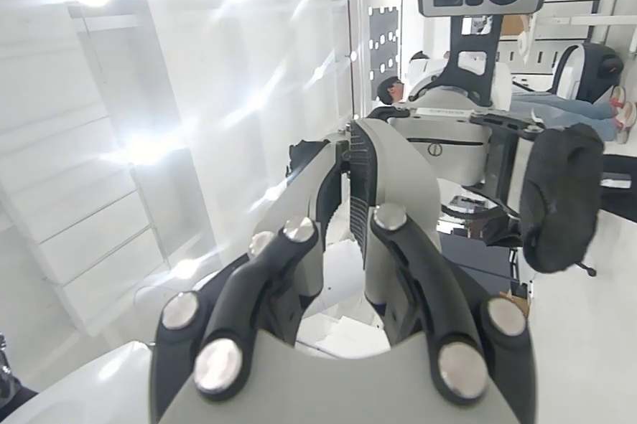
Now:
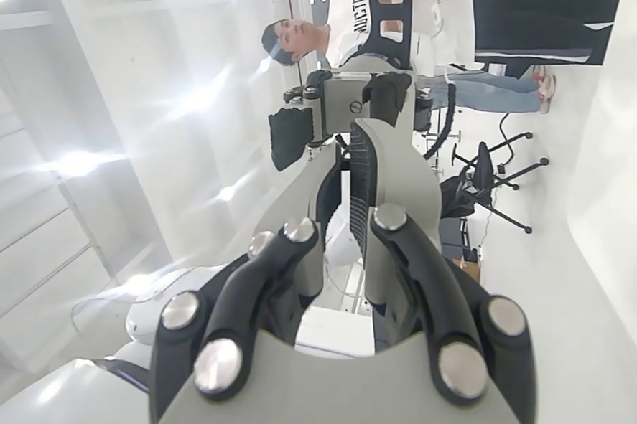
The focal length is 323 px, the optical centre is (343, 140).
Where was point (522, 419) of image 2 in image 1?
on the gripper
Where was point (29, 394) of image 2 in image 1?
[93, 368]
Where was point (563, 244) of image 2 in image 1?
[634, 294]
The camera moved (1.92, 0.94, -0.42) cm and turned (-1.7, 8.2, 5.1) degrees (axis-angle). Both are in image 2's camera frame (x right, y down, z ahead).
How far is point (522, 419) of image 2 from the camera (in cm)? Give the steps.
In image 1: it moves with the camera, so can't triangulate
Estimated depth ≈ 5.7 cm
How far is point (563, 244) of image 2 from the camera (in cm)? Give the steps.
In image 1: (634, 294)
Lens distortion: small
Without the rotation = (634, 294) rotated by (1.7, -8.2, -5.1) degrees = (567, 245)
Disparity in x = 567 - 563 = 4 px, too small to triangulate
Estimated depth ≈ 202.5 cm
